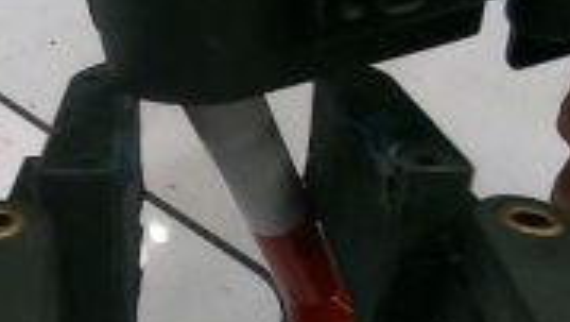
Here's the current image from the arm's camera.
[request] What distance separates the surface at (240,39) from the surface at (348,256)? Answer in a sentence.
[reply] The distance is about 35 millimeters.
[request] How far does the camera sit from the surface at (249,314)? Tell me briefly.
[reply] Maybe 203 millimeters.
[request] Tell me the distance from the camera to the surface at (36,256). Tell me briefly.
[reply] Roughly 64 millimeters from the viewpoint.
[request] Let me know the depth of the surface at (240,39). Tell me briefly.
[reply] Approximately 69 millimeters.
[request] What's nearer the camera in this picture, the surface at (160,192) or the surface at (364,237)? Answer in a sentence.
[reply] The surface at (364,237) sits closer.
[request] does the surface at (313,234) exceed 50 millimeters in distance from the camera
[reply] Yes
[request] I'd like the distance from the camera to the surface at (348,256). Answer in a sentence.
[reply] It's 90 millimeters away.
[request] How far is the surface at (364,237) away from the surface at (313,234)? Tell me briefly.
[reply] Best guess: 19 millimeters.
